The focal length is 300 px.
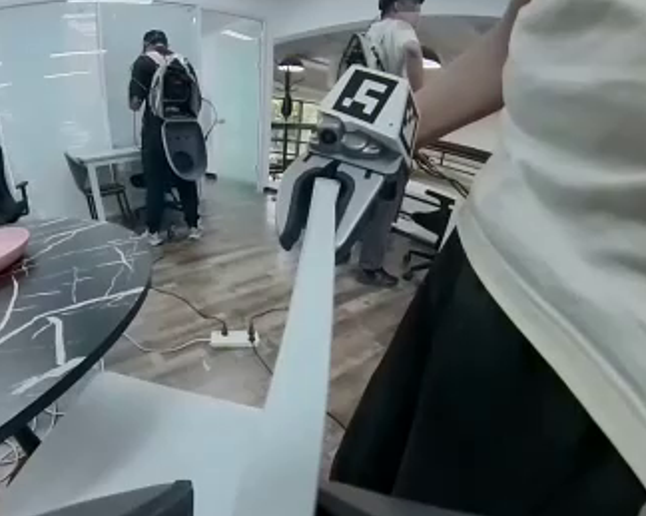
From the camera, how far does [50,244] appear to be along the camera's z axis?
0.451 m

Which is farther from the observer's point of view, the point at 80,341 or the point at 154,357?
the point at 154,357

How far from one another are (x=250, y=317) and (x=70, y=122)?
9.229 feet

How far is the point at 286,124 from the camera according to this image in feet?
12.840

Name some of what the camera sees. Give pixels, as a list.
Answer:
- rail [296,367]

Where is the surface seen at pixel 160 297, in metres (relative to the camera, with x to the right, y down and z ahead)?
(-0.934, 0.202, 1.576)

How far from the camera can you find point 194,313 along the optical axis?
1484 mm

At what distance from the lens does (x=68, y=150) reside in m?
2.393

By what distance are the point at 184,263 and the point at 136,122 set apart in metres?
2.036

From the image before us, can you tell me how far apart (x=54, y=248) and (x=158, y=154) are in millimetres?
1931

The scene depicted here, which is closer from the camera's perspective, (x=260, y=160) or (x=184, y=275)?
(x=184, y=275)

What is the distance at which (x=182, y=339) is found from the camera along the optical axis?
4.162ft

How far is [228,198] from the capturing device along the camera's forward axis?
388.8 centimetres

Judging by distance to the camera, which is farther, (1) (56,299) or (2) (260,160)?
(2) (260,160)

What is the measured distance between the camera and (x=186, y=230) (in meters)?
2.628

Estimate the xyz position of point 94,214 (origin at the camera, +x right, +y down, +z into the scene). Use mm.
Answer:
(-2043, -523, 2329)

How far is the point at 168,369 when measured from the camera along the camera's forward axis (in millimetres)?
1079

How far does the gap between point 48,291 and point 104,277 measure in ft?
0.273
